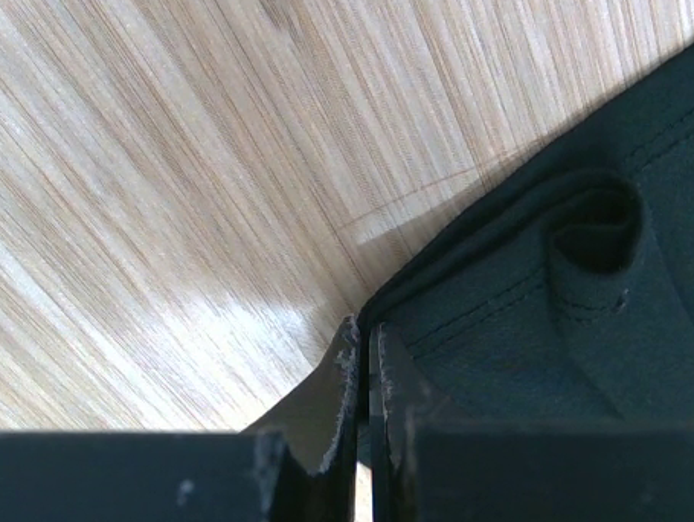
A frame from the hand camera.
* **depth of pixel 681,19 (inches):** 6
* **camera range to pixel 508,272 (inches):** 6
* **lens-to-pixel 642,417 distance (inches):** 8
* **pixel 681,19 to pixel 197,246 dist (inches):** 5
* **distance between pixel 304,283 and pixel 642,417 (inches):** 5
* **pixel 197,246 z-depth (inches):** 6
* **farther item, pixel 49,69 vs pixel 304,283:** pixel 304,283
